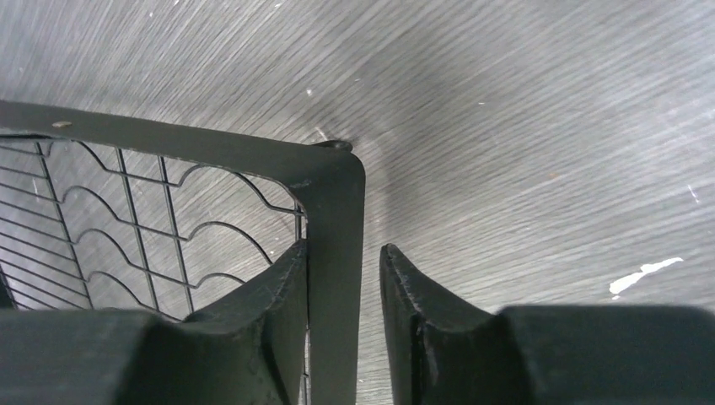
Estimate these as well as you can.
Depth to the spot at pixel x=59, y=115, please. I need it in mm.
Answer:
203 mm
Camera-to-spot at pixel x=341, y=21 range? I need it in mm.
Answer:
160 mm
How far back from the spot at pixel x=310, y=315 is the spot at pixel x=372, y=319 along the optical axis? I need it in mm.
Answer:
73 mm
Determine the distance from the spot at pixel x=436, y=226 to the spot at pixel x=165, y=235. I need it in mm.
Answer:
195 mm
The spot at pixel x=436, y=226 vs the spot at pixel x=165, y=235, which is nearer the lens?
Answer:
The spot at pixel x=436, y=226
